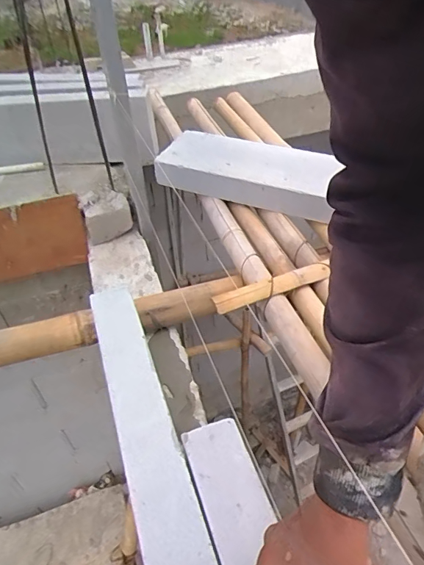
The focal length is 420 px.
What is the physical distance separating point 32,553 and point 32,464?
1.199 feet

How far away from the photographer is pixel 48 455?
6.341 ft

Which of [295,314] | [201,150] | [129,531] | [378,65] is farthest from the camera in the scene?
[129,531]

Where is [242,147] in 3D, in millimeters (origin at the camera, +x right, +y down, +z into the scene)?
(86, -375, 1162)

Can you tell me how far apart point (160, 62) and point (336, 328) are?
234.4cm

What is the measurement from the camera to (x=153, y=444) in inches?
21.09

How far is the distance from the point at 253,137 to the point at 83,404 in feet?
4.494

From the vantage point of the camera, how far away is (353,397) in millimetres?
307

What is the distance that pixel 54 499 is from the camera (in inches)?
81.07

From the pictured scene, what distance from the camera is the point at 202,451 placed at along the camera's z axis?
533 millimetres

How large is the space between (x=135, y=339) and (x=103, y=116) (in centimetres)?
75.2

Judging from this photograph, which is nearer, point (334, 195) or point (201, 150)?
point (334, 195)

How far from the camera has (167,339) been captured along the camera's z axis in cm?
92.3

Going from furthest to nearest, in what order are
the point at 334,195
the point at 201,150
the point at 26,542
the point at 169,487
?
the point at 26,542
the point at 201,150
the point at 169,487
the point at 334,195

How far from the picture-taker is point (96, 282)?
109.1cm

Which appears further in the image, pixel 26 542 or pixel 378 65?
pixel 26 542

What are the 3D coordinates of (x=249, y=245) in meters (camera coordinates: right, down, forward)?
(0.088, -0.087, 0.978)

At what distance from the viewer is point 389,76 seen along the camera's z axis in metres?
0.207

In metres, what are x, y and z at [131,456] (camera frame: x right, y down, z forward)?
(-0.100, 0.215, 0.518)

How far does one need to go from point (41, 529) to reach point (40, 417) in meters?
0.573

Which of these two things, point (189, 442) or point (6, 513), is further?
point (6, 513)

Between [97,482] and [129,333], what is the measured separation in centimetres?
178.1

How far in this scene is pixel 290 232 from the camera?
1018mm
